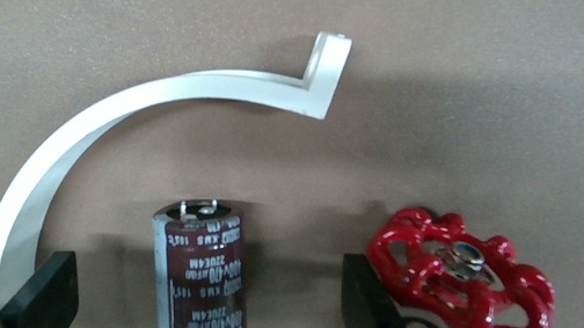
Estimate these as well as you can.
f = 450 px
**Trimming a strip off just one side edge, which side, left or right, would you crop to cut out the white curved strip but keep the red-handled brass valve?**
left

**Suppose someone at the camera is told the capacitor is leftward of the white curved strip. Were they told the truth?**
no

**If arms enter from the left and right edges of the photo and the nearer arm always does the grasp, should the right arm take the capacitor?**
no

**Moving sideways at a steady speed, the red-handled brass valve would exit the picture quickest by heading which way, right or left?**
right

